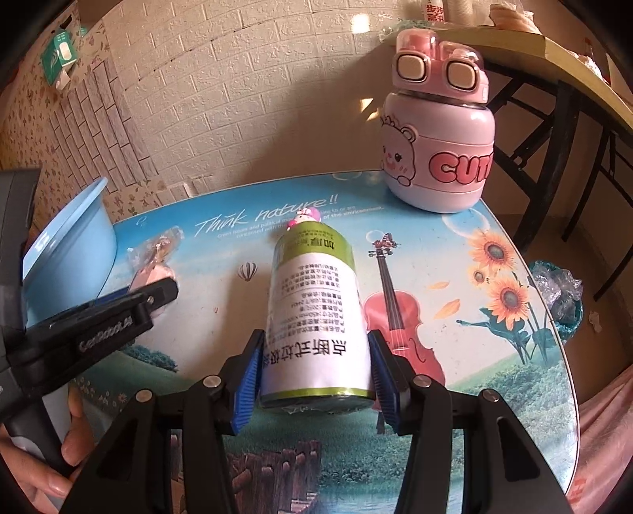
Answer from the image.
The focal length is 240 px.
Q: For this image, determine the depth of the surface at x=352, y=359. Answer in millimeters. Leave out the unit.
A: 90
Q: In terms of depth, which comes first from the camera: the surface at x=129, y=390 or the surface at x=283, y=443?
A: surface at x=283, y=443
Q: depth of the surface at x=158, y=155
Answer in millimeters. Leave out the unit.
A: 703
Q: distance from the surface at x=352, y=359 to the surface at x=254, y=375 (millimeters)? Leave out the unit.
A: 40
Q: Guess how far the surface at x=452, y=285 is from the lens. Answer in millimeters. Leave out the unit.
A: 147
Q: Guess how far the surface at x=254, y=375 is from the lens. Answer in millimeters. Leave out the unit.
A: 89
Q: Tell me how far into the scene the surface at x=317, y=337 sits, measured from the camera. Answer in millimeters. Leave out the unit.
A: 92
